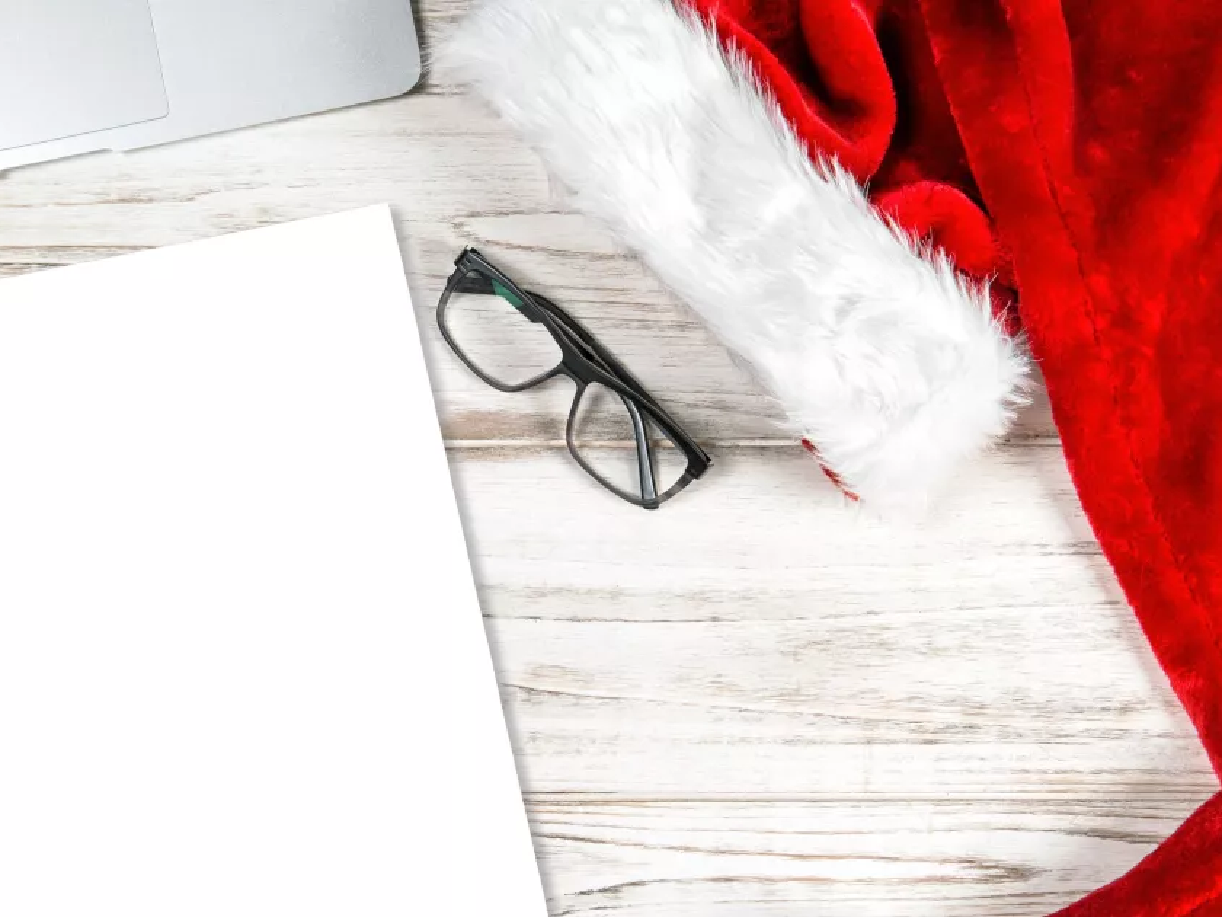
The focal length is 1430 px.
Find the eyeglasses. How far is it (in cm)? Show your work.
Position in the image: (575, 354)
Opposite edges: (451, 277), (685, 483)
Size in pixels = √((685 - 451)² + (483 - 277)²) = 312 px
True size ≈ 13.2 cm
Depth = focal length · true size / size in pixels = 1430 · 13.2 / 312 = 60.5 cm
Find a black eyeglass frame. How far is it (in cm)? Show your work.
Position in the image: (578, 371)
Opposite edges: (456, 264), (690, 482)
Size in pixels = √((690 - 456)² + (482 - 264)²) = 320 px
True size ≈ 13.2 cm
Depth = focal length · true size / size in pixels = 1430 · 13.2 / 320 = 59.0 cm
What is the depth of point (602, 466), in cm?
60.4
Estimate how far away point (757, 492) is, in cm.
60.4
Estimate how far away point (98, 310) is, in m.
0.597
